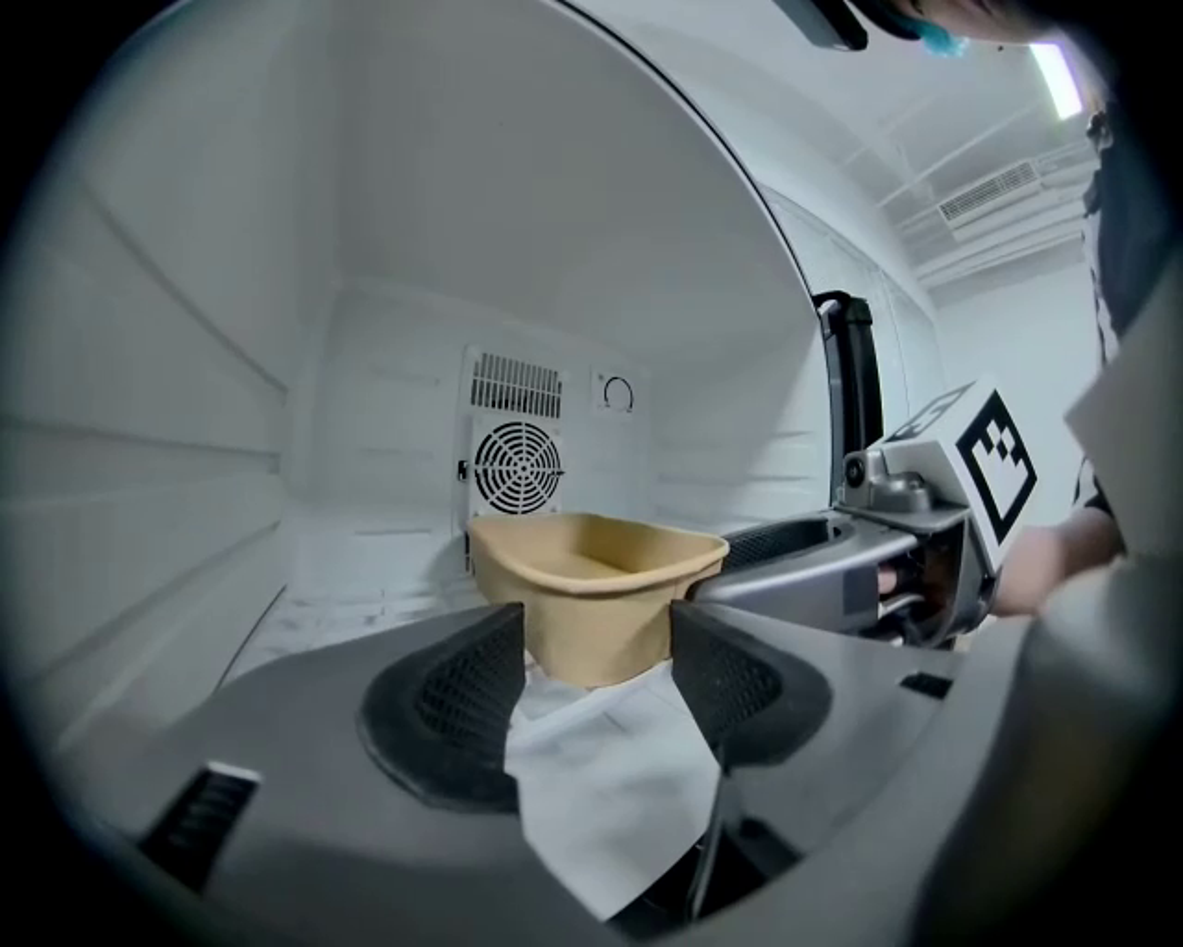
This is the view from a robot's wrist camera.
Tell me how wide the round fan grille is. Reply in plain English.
Side to side, the width of the round fan grille is about 7.9 centimetres.
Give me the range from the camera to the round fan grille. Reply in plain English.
The round fan grille sits 23.2 centimetres from the camera.
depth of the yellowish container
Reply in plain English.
Seen from the camera, the yellowish container lies at a depth of 8.5 centimetres.
